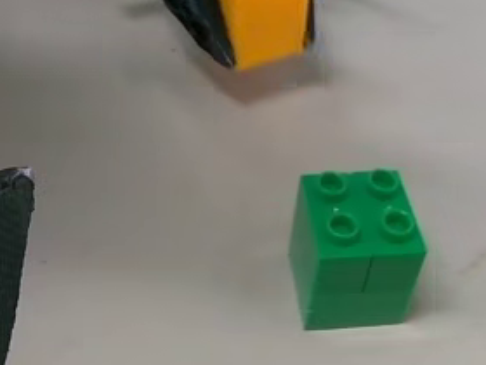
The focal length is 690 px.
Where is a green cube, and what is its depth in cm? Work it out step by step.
Location: (358, 245)
Edge pixels: (353, 172), (362, 323)
Size in pixels = √((362 - 353)² + (323 - 172)²) = 151 px
Actual size ≈ 4.3 cm
Distance from the camera = focal length × actual size / size in pixels = 690 × 4.3 / 151 = 19.6 cm
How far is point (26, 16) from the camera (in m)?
0.313
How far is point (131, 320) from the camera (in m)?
0.197
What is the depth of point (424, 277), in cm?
20.8
